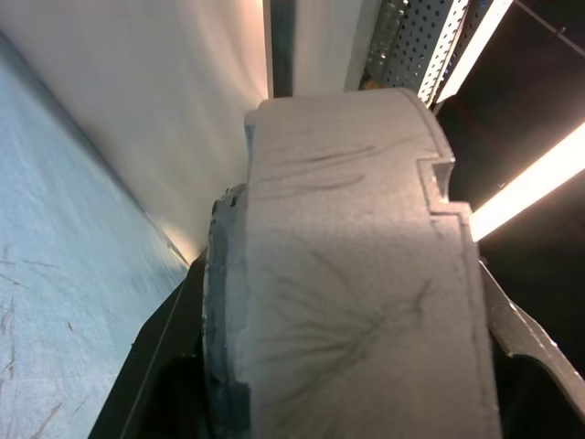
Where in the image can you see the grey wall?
(196, 119)

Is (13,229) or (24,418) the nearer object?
(24,418)

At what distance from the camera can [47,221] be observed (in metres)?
0.298

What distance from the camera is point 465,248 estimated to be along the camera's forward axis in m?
0.061

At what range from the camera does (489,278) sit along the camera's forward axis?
72mm

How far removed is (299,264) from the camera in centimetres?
6.1

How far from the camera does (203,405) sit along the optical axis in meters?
0.068

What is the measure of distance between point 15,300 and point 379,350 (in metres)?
0.218

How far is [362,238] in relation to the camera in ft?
0.202

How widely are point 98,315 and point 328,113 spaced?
0.285 m

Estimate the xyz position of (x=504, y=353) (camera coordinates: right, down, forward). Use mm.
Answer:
(37, 22, 61)

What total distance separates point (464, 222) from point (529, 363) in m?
0.026

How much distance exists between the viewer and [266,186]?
6.7 cm

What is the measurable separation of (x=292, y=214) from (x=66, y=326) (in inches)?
9.22

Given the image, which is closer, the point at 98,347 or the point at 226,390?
the point at 226,390

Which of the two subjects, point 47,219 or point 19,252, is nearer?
point 19,252

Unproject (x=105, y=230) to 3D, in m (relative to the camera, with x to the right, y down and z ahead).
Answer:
(-0.242, 0.010, 0.467)

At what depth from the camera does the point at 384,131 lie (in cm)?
7.1
